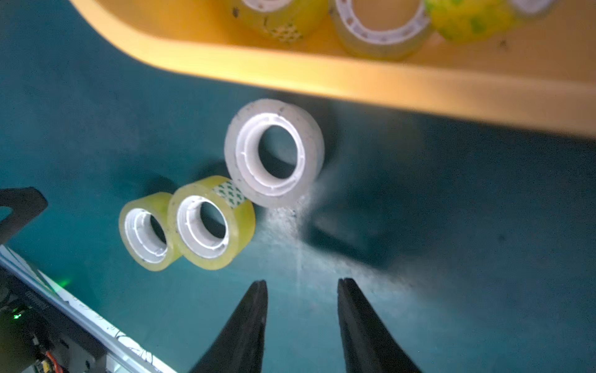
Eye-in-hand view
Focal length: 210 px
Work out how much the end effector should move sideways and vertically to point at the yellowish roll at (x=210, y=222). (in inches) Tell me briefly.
2.2 in left and 0.2 in up, then it's aligned.
